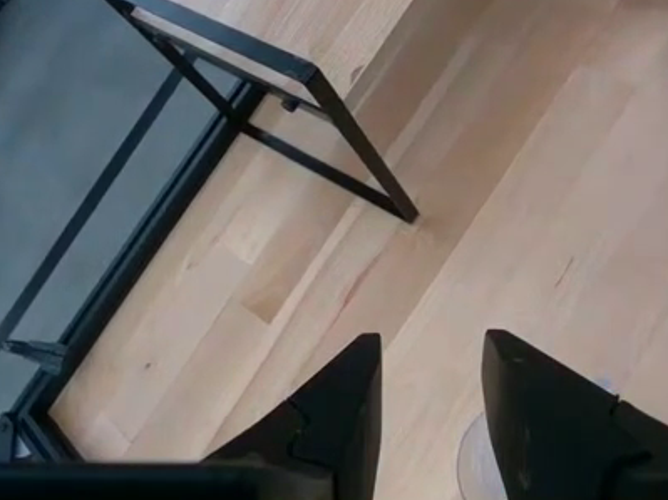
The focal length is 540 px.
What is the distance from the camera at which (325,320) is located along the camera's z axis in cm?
41.9

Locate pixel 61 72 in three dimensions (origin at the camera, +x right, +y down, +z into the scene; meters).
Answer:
(-1.033, -0.672, 2.143)

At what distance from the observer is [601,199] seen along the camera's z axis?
36.0 cm

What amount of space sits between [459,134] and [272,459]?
15.47 inches

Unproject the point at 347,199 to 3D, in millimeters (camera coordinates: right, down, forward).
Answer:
(11, -41, 446)

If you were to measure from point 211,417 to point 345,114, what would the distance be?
0.890 ft

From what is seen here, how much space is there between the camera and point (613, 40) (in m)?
0.393

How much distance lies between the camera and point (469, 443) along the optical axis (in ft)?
1.135

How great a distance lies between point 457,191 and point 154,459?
0.323 metres

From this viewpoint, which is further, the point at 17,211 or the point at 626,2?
the point at 17,211

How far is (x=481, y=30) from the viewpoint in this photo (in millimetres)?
444

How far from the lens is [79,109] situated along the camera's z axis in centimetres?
202.6

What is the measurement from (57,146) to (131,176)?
1.378ft

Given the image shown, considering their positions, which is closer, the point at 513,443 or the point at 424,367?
the point at 513,443

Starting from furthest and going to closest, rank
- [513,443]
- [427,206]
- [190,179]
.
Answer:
[190,179] > [427,206] > [513,443]

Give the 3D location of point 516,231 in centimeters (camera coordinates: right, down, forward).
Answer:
(13.0, -1.3, 37.8)

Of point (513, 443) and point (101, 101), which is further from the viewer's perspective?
point (101, 101)

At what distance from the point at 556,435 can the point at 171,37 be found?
352mm

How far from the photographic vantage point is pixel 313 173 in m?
0.467

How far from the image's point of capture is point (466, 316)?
37.4cm

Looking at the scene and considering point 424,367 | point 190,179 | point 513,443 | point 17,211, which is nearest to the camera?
point 513,443

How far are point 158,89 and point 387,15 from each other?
175.9cm

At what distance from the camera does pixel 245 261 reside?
0.468 m
